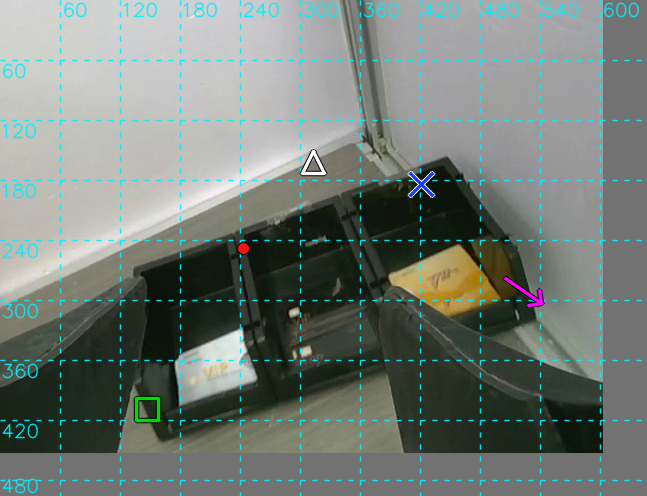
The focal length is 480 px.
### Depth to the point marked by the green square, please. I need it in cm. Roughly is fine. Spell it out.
Forty-three centimetres

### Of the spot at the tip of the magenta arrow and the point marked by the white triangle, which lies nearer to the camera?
The spot at the tip of the magenta arrow

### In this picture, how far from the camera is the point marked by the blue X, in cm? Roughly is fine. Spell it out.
Fifty-three centimetres

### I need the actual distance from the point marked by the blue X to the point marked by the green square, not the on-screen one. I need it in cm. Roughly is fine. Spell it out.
Thirty-six centimetres

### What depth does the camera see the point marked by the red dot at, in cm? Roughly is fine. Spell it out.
Fifty centimetres

